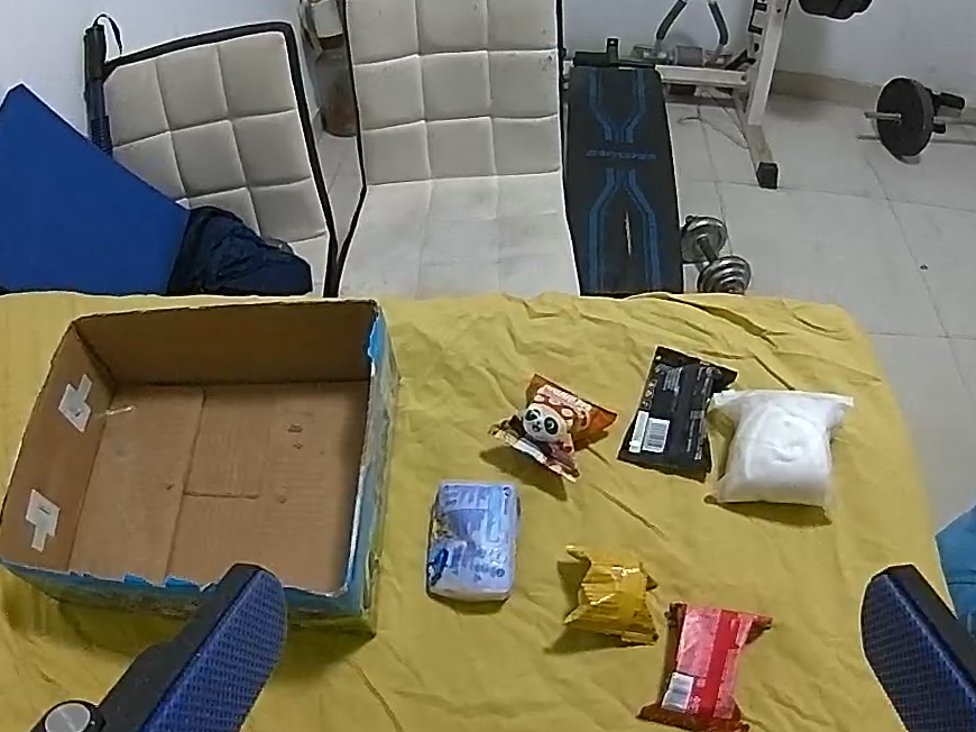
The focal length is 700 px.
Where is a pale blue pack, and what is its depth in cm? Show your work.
Location: (475, 540)
Edges: (468, 603), (477, 481)
Apparent size = sqrt((477 - 468)^2 + (603 - 481)^2) = 122 px
Real size: about 10.0 cm
Depth = focal length * real size / apparent size = 700 * 10.0 / 122 = 57.4 cm
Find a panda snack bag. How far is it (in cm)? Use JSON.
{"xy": [553, 433], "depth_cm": 58.0}
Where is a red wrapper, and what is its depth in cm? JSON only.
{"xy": [705, 669], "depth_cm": 47.7}
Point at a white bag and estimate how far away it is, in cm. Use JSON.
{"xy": [777, 448], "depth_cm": 56.4}
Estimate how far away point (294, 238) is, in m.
1.22
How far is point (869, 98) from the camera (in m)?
2.35
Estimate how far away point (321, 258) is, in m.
1.19
